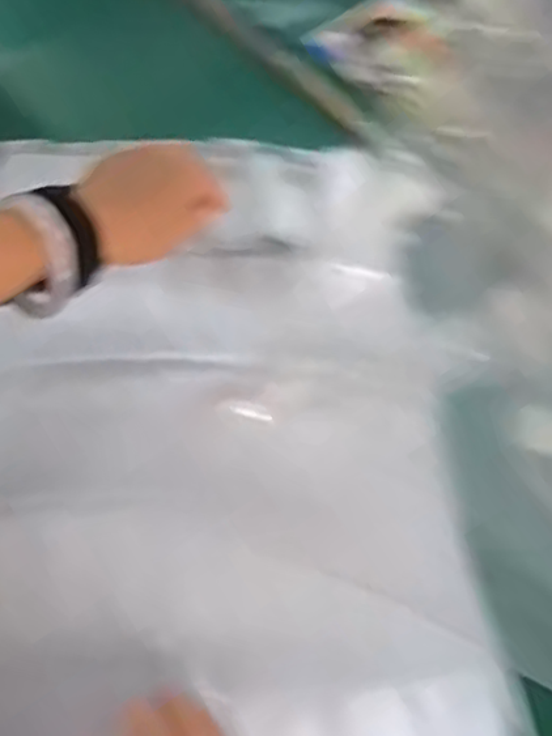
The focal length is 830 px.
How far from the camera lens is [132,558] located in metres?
0.537

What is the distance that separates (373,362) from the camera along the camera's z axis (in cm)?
66.9

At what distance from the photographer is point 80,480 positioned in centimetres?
54.2

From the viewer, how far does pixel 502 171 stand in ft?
2.784

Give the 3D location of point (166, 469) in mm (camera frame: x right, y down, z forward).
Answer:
(-74, 66, 555)

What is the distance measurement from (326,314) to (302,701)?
0.286 m

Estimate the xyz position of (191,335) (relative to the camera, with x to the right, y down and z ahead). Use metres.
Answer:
(-0.062, -0.025, 0.596)

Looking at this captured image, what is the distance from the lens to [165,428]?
1.847ft

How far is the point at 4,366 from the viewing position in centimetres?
58.1

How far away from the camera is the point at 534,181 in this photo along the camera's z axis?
0.844m

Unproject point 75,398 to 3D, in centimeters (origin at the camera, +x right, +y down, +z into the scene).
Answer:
(-13.9, 2.0, 56.6)

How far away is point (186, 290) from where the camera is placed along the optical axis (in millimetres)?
607

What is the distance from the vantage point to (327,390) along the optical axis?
2.060 ft

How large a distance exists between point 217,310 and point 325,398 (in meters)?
0.101

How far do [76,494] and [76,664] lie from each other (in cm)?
10.1

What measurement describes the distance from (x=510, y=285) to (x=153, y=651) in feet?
1.694

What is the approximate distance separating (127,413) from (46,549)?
4.01 inches

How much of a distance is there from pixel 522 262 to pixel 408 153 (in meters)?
0.155
